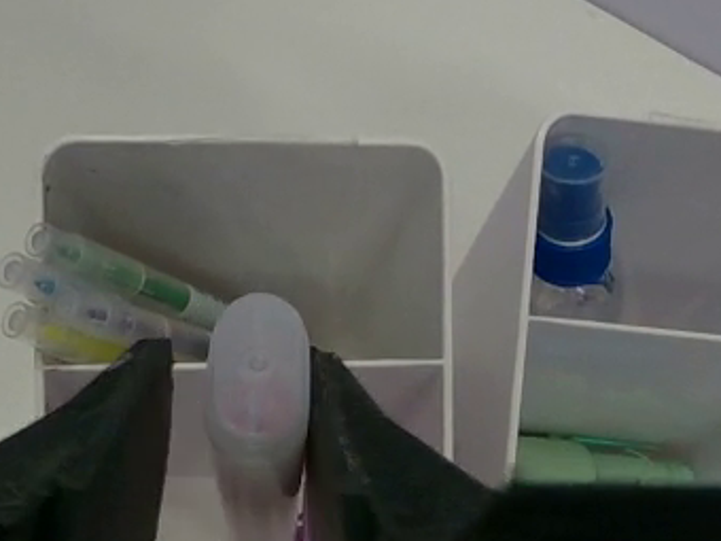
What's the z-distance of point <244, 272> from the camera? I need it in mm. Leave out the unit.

230

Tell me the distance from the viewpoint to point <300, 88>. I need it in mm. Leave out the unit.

370

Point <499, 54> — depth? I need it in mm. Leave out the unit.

399

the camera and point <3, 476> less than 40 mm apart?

No

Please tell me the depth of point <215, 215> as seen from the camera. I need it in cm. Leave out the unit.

21.1

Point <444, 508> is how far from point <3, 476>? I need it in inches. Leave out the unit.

1.8

